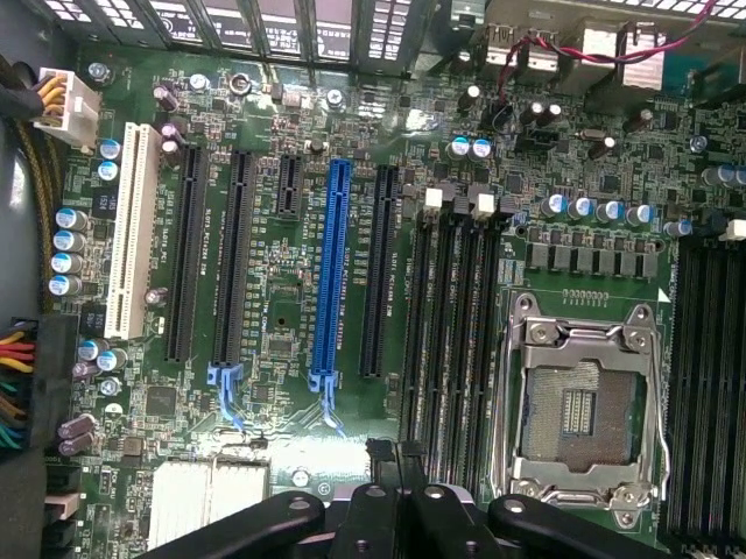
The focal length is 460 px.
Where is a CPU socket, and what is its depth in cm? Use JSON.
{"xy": [578, 410], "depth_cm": 20.4}
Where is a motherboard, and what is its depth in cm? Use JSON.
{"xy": [335, 261], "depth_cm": 19.6}
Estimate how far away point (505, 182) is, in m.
0.206
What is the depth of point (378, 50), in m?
0.185
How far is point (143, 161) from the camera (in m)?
0.181
